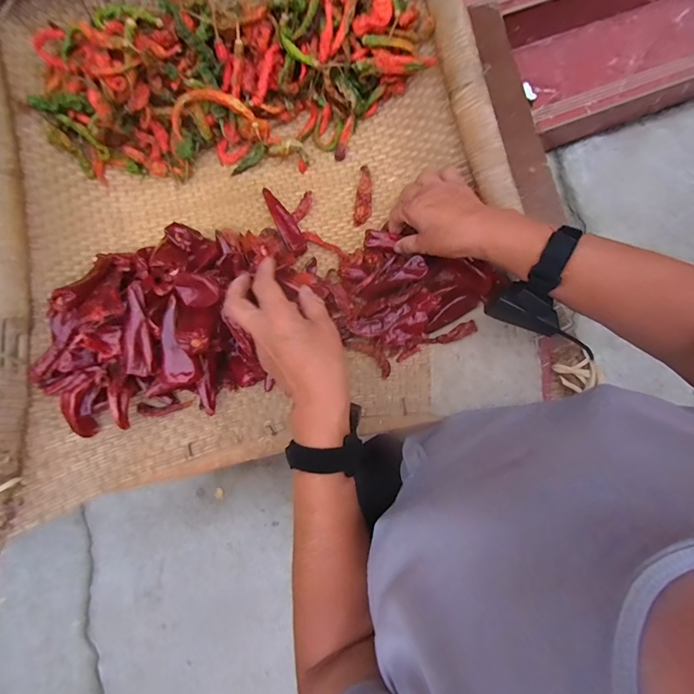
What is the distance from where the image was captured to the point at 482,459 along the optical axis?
0.285 meters

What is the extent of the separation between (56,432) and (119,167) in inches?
13.59

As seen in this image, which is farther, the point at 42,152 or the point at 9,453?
the point at 42,152

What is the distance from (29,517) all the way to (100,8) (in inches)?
22.76

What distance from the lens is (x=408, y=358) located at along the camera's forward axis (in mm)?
482

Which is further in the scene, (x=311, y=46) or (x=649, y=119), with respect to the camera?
(x=649, y=119)

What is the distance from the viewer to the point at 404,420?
0.458 meters

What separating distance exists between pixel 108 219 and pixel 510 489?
55.7 centimetres

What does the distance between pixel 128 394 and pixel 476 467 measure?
1.224 feet

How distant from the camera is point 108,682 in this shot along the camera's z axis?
1.031m

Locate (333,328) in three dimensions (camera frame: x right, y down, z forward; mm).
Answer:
(-12, -16, 352)

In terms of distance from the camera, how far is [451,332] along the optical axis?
469 mm

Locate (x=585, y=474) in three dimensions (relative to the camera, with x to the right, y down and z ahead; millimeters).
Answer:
(129, 69, 217)

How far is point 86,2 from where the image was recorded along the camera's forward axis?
477 mm

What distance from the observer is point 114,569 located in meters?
1.073

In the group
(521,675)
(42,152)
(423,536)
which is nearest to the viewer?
(521,675)

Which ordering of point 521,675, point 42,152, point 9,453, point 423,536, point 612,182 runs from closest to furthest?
point 521,675, point 423,536, point 9,453, point 42,152, point 612,182

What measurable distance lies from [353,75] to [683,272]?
437 millimetres

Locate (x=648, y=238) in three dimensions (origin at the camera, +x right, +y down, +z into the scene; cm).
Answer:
(106.4, -38.3, 140.8)

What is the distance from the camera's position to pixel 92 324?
39.5 centimetres

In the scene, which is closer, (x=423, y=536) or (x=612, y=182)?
(x=423, y=536)

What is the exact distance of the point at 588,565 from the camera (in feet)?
0.570

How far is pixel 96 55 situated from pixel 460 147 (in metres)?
0.437
